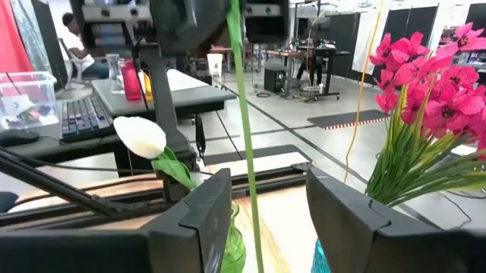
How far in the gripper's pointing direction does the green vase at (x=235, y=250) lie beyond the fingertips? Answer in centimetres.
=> 19.1 centimetres
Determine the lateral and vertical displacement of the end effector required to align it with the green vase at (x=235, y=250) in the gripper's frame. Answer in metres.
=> 0.028 metres to the left, then 0.234 metres down
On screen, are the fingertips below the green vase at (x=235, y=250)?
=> no
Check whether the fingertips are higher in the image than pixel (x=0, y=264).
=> yes
